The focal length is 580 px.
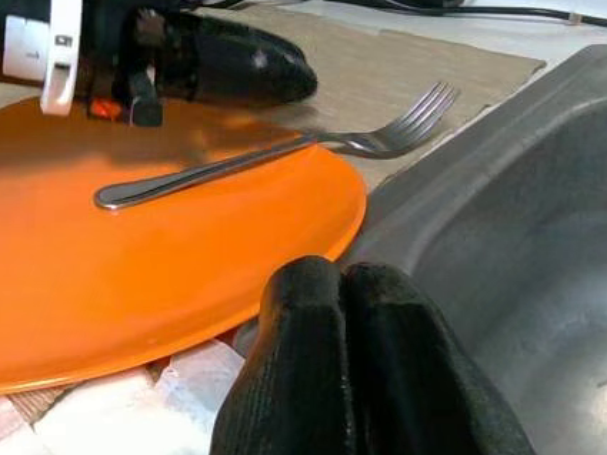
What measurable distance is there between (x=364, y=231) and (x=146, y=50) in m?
0.12

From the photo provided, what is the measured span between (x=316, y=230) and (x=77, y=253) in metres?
0.10

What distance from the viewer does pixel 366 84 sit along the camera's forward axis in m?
0.39

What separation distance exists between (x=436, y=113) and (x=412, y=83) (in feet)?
0.20

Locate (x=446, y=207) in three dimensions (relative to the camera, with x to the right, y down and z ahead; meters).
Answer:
(0.068, -0.010, 0.273)

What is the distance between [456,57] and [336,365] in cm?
41.0

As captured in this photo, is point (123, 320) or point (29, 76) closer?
point (123, 320)

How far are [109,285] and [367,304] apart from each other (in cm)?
15.6

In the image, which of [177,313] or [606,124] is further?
[606,124]

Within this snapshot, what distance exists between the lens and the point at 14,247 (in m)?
0.23

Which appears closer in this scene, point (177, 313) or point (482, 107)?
point (177, 313)

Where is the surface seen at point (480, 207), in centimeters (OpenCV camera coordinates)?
(9.2, -1.1, 29.8)

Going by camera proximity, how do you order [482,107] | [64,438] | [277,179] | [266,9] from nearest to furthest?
[64,438], [277,179], [482,107], [266,9]

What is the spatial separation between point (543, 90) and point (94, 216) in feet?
0.98

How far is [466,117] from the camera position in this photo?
34.6 cm

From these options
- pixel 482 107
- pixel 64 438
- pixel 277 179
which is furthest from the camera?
pixel 482 107

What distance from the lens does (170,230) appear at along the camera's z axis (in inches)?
9.54

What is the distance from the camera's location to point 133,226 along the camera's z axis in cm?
24.5

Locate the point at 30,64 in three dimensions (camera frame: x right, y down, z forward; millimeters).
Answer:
(-106, -63, 218)

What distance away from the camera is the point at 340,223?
0.765 feet

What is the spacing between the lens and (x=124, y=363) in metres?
0.18

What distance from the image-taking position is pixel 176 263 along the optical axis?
8.77 inches

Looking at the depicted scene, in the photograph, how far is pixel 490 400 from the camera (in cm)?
6.7
